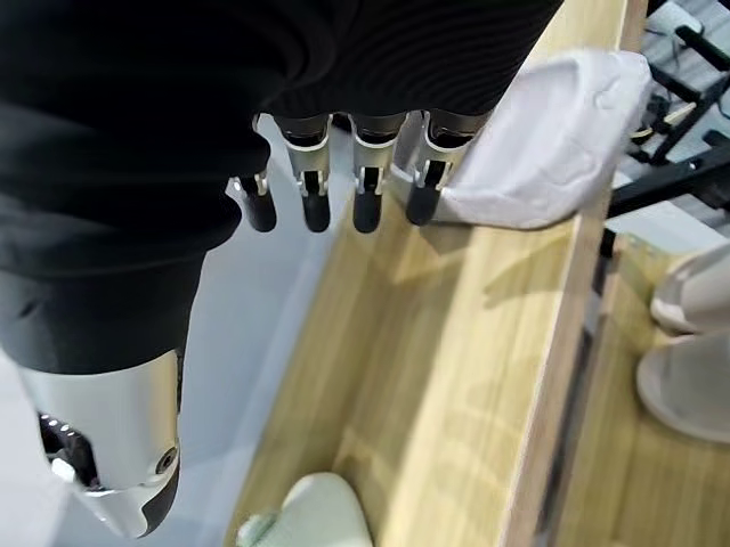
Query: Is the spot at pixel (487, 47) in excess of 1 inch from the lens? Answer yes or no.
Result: Yes.
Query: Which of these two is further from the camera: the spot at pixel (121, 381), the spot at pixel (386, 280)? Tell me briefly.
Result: The spot at pixel (386, 280) is further.
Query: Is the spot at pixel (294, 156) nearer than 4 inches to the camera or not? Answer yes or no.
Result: No.
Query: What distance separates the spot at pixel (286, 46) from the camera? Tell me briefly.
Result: 2.0 inches or so.
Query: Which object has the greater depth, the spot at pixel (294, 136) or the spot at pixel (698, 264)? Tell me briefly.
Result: The spot at pixel (698, 264).
